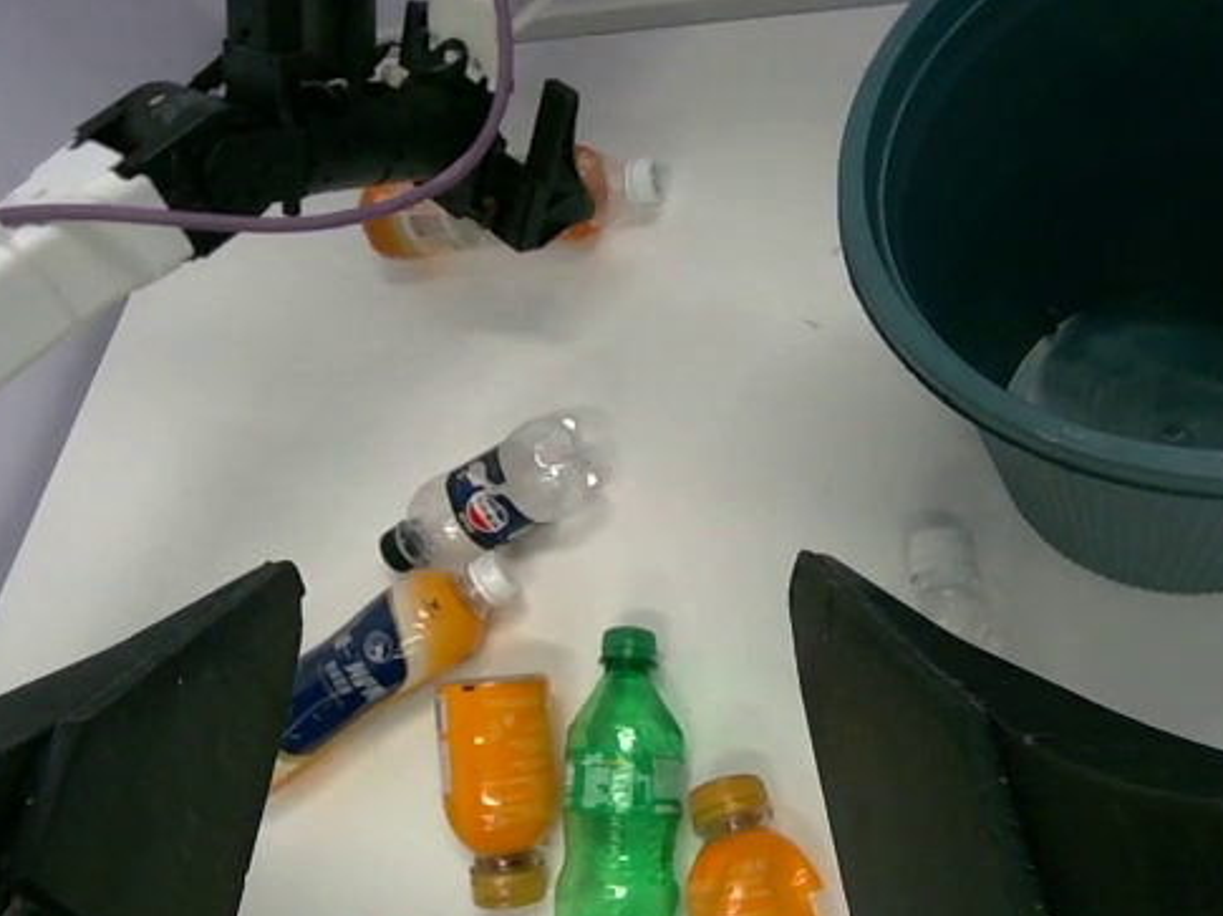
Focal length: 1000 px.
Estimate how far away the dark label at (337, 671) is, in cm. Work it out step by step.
True size ≈ 4.6 cm
Edge pixels: (319, 646), (365, 709)
Apparent size = √((365 - 319)² + (709 - 646)²) = 78 px
Distance from the camera = focal length × true size / apparent size = 1000 × 4.6 / 78 = 59.0 cm
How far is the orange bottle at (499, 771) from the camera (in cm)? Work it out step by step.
True size ≈ 11.8 cm
Edge pixels: (491, 679), (512, 907)
Apparent size = √((512 - 491)² + (907 - 679)²) = 229 px
Distance from the camera = focal length × true size / apparent size = 1000 × 11.8 / 229 = 51.5 cm
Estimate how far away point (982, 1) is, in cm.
34.9
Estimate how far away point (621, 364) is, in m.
0.65
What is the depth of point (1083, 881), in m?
0.06
